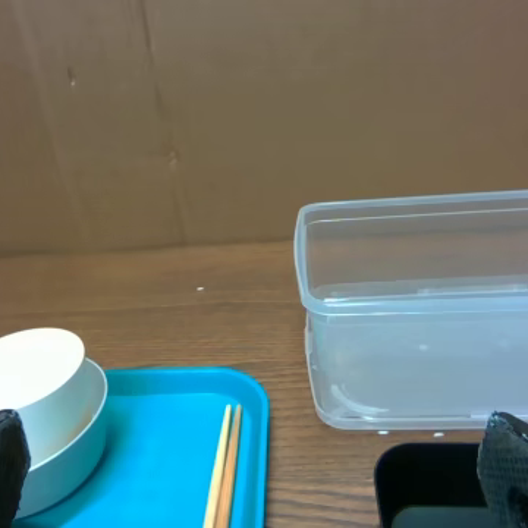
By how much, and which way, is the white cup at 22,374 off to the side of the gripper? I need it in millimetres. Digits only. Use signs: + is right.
-139

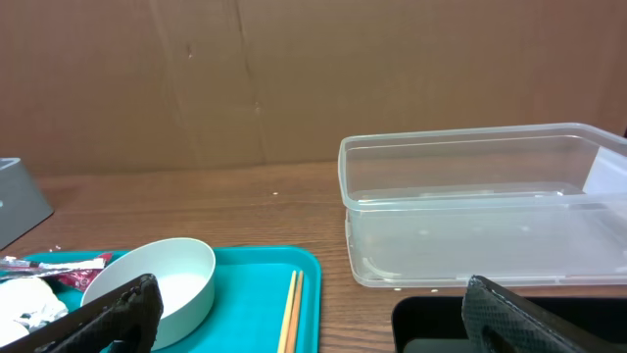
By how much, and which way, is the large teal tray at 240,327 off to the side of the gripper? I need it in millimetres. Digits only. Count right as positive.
-68

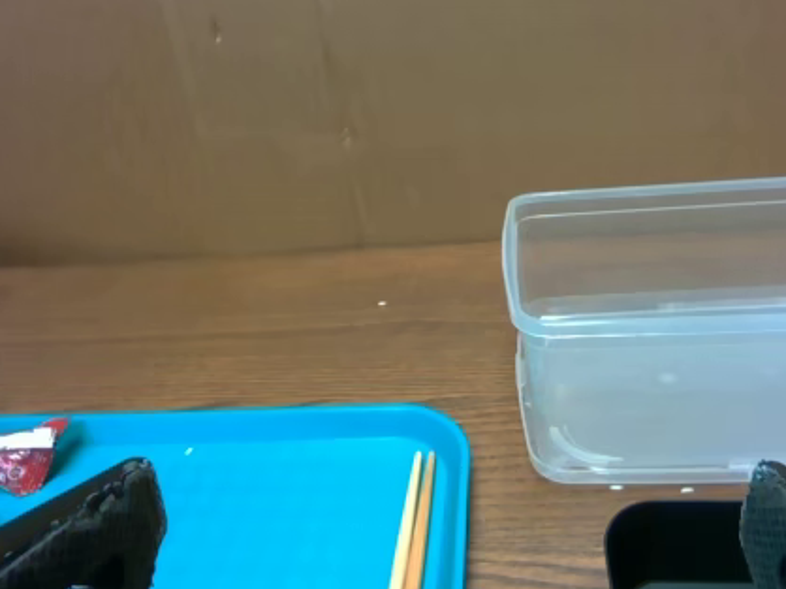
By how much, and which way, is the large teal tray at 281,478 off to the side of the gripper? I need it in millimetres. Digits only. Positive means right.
-100

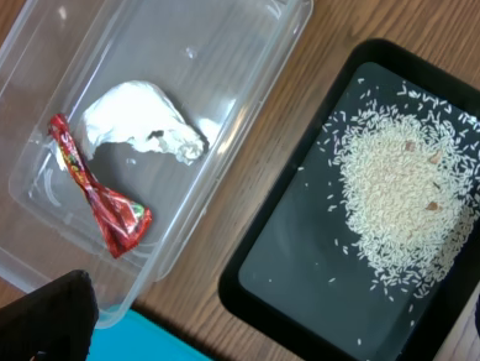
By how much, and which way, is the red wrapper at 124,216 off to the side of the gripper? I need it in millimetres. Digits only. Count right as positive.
-151

